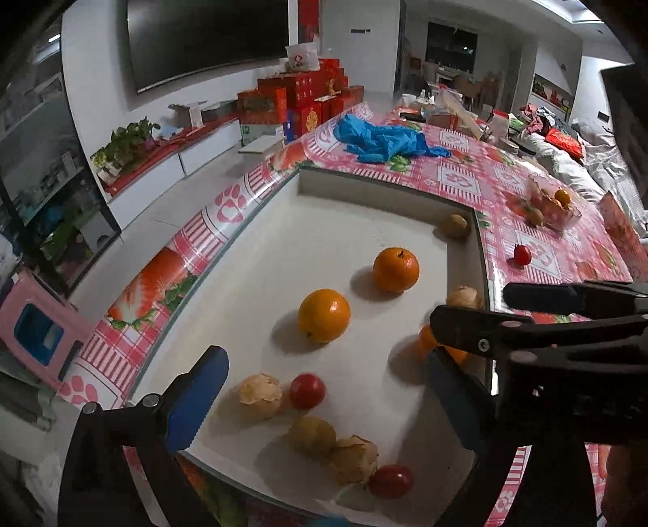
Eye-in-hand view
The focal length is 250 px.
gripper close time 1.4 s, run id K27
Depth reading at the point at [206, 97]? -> 1418 millimeters
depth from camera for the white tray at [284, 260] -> 224 millimeters
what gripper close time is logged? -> The logged gripper close time is 1.4 s.
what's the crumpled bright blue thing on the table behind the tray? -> a crumpled blue plastic bag or sheet
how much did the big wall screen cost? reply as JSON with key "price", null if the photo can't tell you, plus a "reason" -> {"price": null, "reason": "can't tell the cost from a photo"}
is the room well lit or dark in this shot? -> well lit
